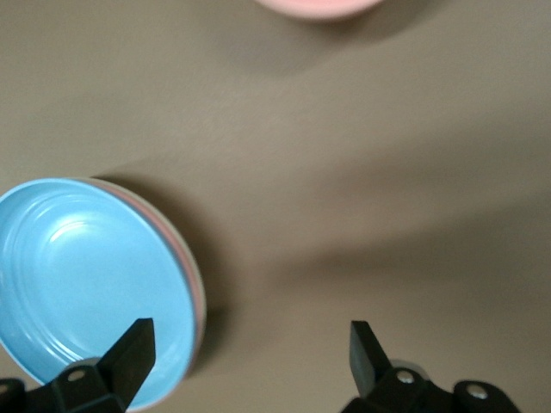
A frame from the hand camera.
Input: Depth estimate for the spot at <313, 329>, please. (Unit: millimeters) Answer in a sentence.
Output: From where the picture was taken, the spot at <313, 329> is about 271 millimetres away.
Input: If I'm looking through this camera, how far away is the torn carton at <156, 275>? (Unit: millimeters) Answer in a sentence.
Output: I can't see the torn carton here.
Input: What depth does the camera see the spot at <223, 230> at? (Unit: millimeters) Answer in a sentence.
Output: The depth of the spot at <223, 230> is 268 millimetres.
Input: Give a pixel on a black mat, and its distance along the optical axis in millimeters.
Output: I don't see any black mat in this image.
Input: How much distance separates the camera from the pink plate at <197, 297>? (Unit: millimeters) Answer in a sentence.
Output: The camera is separated from the pink plate at <197, 297> by 249 millimetres.
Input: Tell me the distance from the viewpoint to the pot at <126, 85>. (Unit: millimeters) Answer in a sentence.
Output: The camera can't see the pot from here.
Input: If you stretched a string from the blue plate at <86, 285> straight to the spot at <129, 164>, how long would it be? (Unit: millimeters) Answer in a sentence.
Output: The spot at <129, 164> lies at a distance from the blue plate at <86, 285> of about 111 millimetres.
